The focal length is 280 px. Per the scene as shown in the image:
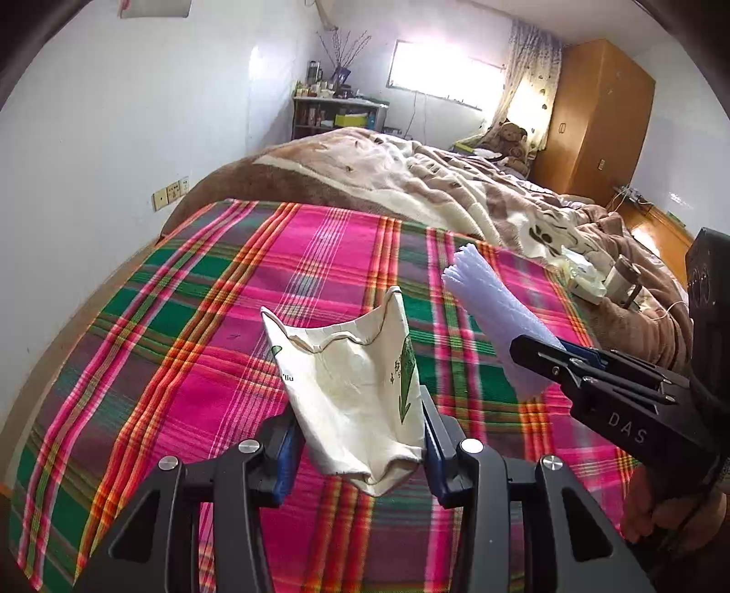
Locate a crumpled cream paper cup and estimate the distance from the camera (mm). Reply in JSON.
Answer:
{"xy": [351, 383], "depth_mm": 107}

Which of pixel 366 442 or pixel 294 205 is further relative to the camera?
pixel 294 205

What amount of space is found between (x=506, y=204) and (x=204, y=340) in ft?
2.694

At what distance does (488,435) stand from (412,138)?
2609 millimetres

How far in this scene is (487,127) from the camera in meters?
1.790

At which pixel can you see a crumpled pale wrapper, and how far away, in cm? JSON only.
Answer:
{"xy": [582, 274], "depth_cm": 47.9}

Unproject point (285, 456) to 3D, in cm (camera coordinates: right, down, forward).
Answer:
(-2.3, 4.1, 7.6)

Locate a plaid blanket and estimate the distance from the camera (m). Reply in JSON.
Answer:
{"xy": [183, 347], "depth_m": 0.181}

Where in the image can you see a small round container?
[623, 278]

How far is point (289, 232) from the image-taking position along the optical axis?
0.306 m

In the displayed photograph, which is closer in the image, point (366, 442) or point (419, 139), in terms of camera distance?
point (366, 442)

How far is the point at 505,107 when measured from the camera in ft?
5.290

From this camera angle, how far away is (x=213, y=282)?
0.232m

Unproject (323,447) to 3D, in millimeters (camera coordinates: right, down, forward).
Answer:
(-13, 41, 84)

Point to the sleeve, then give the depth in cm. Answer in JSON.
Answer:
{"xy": [497, 319], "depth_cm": 15.8}

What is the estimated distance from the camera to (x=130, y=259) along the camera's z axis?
0.866 metres

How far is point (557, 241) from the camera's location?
0.649m

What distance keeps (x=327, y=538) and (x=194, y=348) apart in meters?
0.158

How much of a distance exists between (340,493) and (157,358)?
16.1 centimetres

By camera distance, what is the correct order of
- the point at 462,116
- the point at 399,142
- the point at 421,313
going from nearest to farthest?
the point at 421,313, the point at 399,142, the point at 462,116

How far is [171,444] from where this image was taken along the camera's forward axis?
0.427 ft

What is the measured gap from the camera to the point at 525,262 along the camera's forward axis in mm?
370
